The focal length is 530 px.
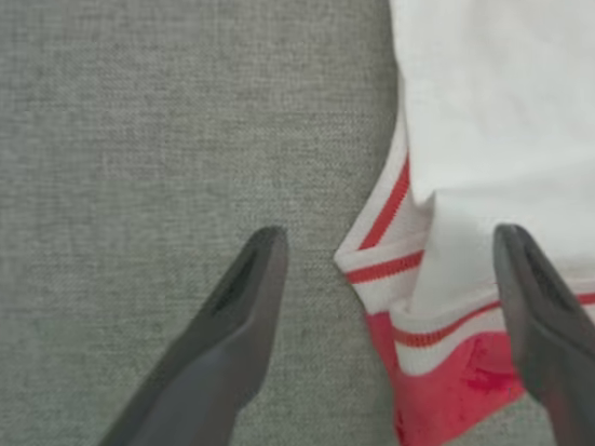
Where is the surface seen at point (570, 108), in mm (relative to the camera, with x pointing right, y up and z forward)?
(72, 30, 130)

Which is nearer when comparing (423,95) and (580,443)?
(580,443)

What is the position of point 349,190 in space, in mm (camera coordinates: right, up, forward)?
(14, 9, 141)

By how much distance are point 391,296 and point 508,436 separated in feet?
0.175

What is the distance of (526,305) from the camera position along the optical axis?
80 mm

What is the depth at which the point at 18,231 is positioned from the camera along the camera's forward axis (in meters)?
0.137

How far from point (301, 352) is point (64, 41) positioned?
10.1cm

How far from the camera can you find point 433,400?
0.123 metres

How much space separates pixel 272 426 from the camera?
138mm

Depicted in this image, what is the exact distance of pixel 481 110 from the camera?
0.128 metres

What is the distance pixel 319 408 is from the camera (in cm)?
13.8

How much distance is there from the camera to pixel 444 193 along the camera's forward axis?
0.402 ft

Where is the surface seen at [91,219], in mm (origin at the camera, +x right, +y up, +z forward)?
(-50, 1, 138)

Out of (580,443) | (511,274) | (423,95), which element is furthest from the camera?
(423,95)

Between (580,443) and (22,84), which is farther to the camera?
(22,84)

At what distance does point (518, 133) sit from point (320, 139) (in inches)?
2.05

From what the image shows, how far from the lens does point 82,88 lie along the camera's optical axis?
0.141m

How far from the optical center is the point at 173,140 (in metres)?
0.140

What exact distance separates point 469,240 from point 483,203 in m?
0.010

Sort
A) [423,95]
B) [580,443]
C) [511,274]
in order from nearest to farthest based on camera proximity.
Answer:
[580,443] < [511,274] < [423,95]

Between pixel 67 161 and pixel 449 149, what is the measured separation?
0.311ft

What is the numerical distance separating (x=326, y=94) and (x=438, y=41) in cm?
3.3

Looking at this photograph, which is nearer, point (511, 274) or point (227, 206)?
point (511, 274)
